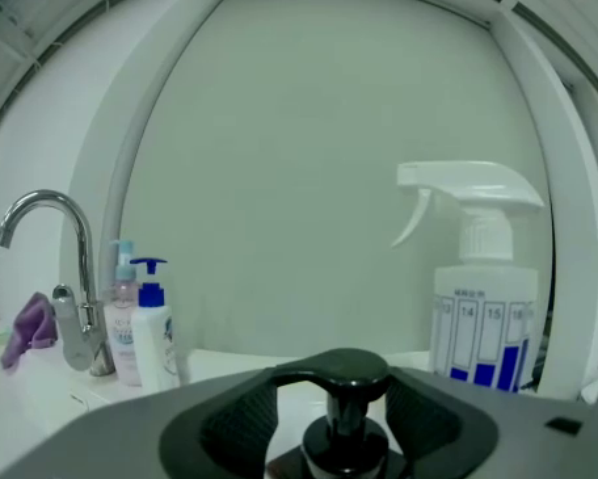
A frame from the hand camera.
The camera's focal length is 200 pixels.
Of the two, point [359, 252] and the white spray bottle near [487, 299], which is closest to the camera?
the white spray bottle near [487, 299]
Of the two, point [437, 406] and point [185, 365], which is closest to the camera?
point [437, 406]
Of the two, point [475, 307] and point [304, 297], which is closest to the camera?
point [475, 307]
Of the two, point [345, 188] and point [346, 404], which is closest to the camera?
point [346, 404]
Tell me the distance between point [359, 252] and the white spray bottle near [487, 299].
377 mm
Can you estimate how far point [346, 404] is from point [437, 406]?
47 mm
